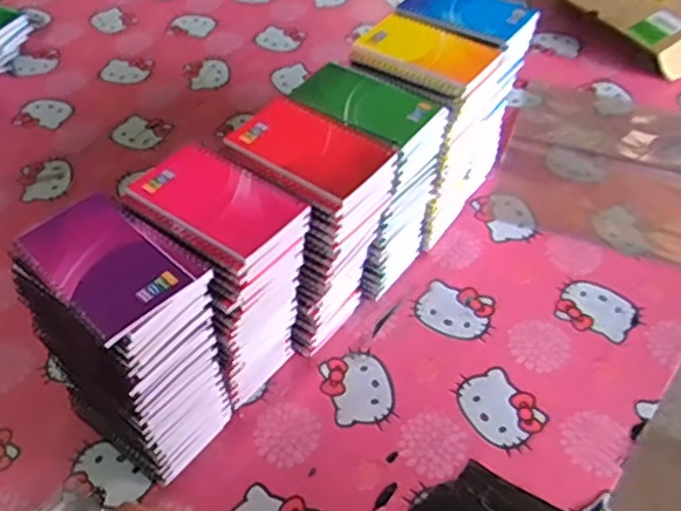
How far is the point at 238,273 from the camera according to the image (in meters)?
0.518

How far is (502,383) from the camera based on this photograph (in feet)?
2.419

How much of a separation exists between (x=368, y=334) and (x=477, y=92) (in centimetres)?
29.3

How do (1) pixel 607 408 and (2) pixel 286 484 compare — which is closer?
(2) pixel 286 484

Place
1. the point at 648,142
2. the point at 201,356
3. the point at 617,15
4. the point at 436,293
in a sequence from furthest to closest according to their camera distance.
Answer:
the point at 617,15, the point at 648,142, the point at 436,293, the point at 201,356

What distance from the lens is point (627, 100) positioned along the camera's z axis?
1.168 metres

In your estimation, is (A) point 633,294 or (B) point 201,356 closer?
(B) point 201,356

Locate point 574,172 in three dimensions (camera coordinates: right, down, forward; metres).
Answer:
(0.327, -0.116, 1.018)

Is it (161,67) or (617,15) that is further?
(617,15)

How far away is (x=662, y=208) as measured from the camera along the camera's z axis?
982 mm

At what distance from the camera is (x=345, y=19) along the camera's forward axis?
4.172 feet

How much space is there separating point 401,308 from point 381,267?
0.203ft

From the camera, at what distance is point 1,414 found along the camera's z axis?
655 mm

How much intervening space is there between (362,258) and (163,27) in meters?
0.712

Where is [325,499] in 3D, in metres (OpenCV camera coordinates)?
(-0.015, 0.228, 0.630)

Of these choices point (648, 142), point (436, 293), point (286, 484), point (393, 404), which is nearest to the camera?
point (286, 484)

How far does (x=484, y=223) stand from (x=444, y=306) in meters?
0.162

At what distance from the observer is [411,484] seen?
2.126 ft

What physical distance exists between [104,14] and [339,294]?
769 mm

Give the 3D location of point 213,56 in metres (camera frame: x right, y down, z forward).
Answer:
(-0.216, -0.335, 1.139)

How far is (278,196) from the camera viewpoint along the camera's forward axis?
0.565 m

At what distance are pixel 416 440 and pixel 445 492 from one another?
0.057 meters

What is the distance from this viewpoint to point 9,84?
1062 millimetres
